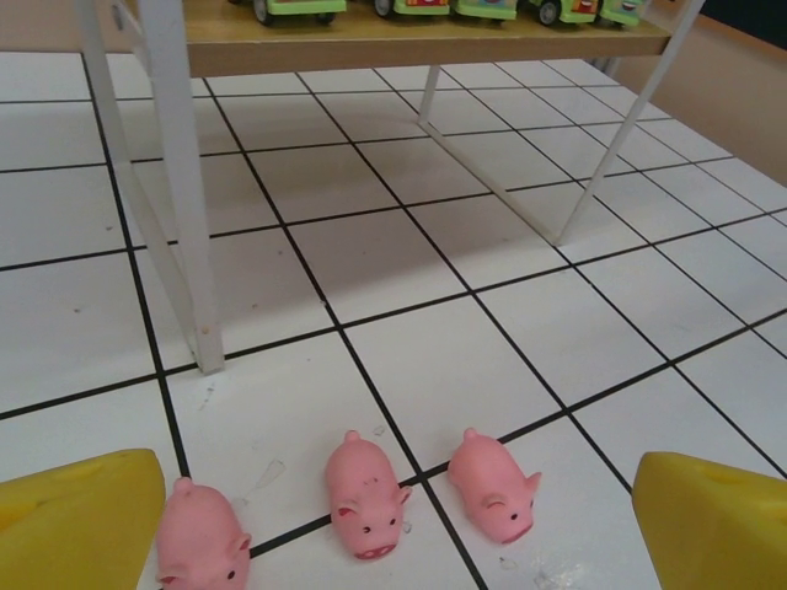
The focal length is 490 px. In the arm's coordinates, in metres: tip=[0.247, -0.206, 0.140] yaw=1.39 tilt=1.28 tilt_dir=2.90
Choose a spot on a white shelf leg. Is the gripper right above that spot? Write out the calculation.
White shelf leg: at (186, 197)
Spot straight below the gripper: below the picture
Gap right in the picture ≈ -0.074 m
Gap up in the picture ≈ 0.109 m
Picture right, in the arm's axes = (cos(yaw), sin(yaw)) = (cos(1.39), sin(1.39)) = (0.180, 0.984)
Picture up, in the arm's axes = (-sin(yaw), cos(yaw)) = (-0.984, 0.180)
Move = gap right × picture right + gap up × picture up = -0.074 × (0.180, 0.984) + 0.109 × (-0.984, 0.180) = (-0.121, -0.053) m
New position = tip + move = (0.247, -0.206) + (-0.121, -0.053) = (0.126, -0.259) m
Distance to move = √((-0.121)² + (-0.053)²) = 0.132 m
Lined up (within 0.02 m)? 0.132 ≥ 0.02, so no
